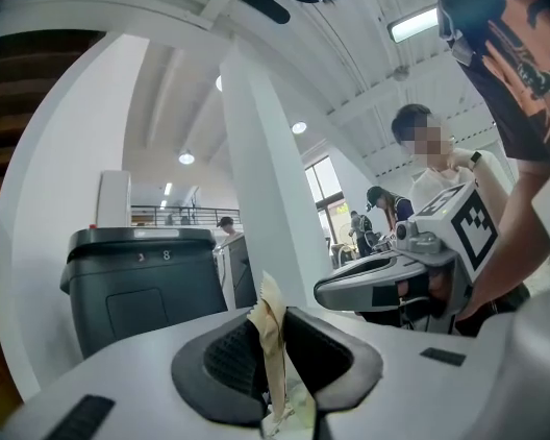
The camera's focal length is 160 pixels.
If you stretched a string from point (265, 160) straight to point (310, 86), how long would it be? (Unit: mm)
1728 millimetres

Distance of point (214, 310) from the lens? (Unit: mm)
507 millimetres

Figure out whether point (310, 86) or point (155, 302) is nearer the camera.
Point (155, 302)

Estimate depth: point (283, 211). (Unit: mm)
490 millimetres

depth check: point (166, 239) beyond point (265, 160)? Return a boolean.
False

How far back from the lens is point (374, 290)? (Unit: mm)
112 millimetres

